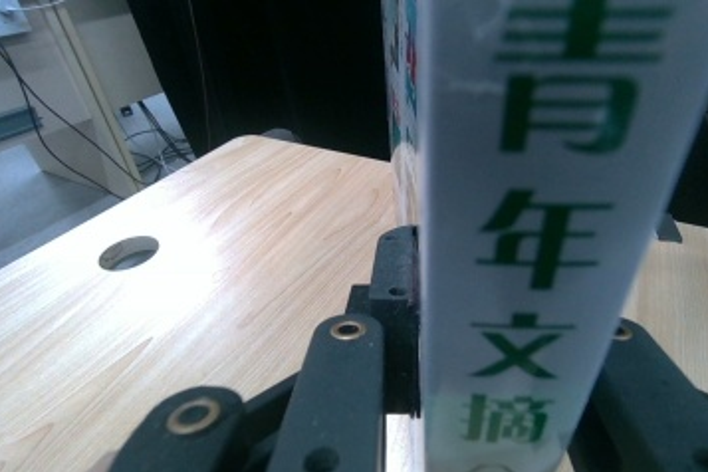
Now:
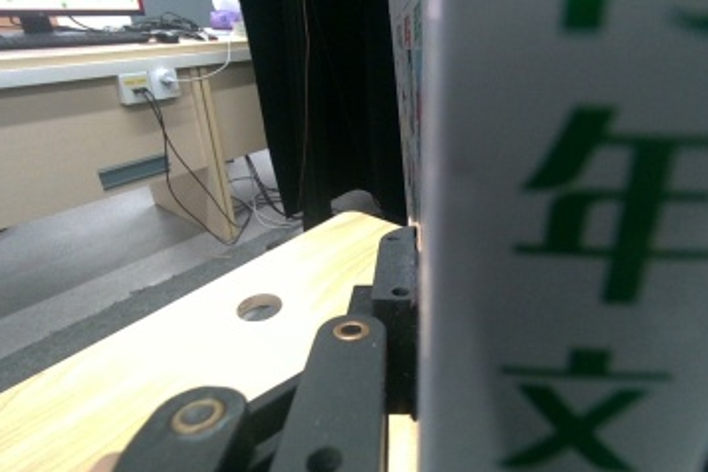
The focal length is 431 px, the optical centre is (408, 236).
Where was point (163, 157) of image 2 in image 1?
[28, 110]
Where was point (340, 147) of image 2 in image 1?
[246, 82]
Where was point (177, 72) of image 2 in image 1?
[20, 1]
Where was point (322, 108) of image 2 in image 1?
[216, 35]
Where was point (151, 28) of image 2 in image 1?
out of view
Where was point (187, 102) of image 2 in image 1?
[44, 38]
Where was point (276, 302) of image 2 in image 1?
[153, 244]
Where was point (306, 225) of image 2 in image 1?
hidden
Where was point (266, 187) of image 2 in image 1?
[173, 138]
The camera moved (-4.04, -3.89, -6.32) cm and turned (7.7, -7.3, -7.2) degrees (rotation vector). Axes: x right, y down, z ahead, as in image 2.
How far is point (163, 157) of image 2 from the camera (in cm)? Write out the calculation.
In image 1: (28, 110)
Lens distortion: small
Corrected for the turn = (28, 110) rotated by (-7.7, 7.3, 7.2) degrees = (139, 142)
Shift in x = 139 − 163 = -24 px
Pixels from centre = 139 − 408 = -269 px
Depth = (focal length × move right − pixels from centre × move ahead) ÷ shift = (431 × (-4.04) − (-269) × (-6.32)) ÷ (-24) = (-1741.24 − 1700.08) ÷ (-24) = -3441.32 ÷ (-24) = 143.4 cm
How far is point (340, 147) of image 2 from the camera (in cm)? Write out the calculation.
In image 1: (246, 82)
Lens distortion: small
Corrected for the turn = (246, 82) rotated by (-7.7, 7.3, 7.2) degrees = (326, 135)
Shift in x = 326 − 340 = -14 px
Pixels from centre = 326 − 408 = -82 px
Depth = (focal length × move right − pixels from centre × move ahead) ÷ shift = (431 × (-4.04) − (-82) × (-6.32)) ÷ (-14) = (-1741.24 − 518.24) ÷ (-14) = -2259.48 ÷ (-14) = 161.4 cm
